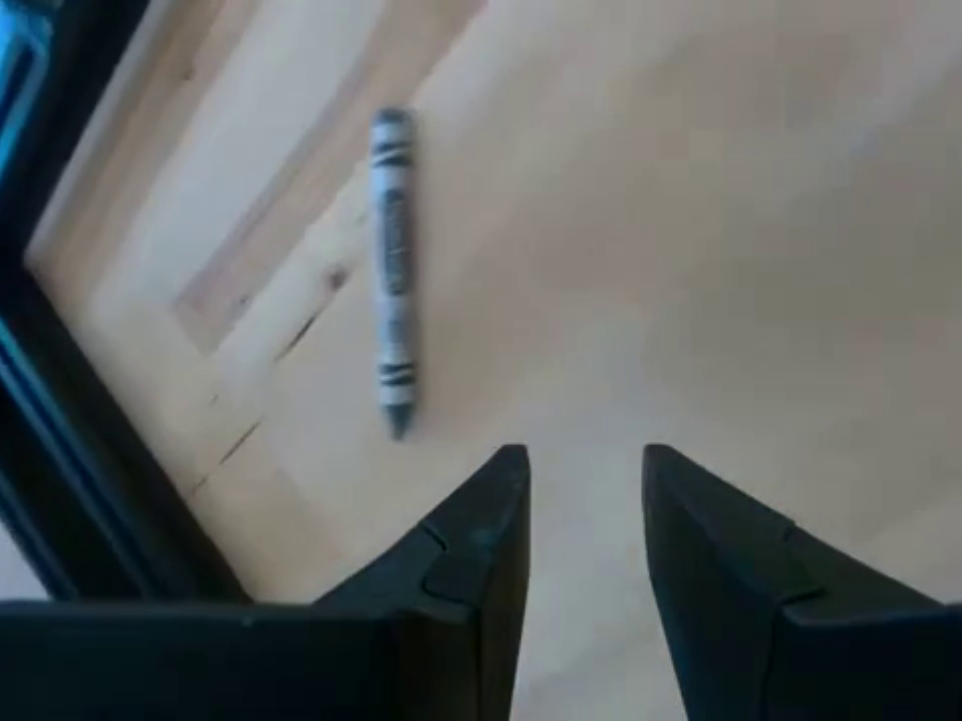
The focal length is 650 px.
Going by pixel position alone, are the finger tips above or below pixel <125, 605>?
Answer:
above
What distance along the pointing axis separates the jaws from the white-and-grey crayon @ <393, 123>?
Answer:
8.8cm
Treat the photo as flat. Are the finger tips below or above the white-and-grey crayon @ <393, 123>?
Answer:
below
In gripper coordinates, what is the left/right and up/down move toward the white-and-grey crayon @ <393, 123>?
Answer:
left 4.8cm, up 5.7cm
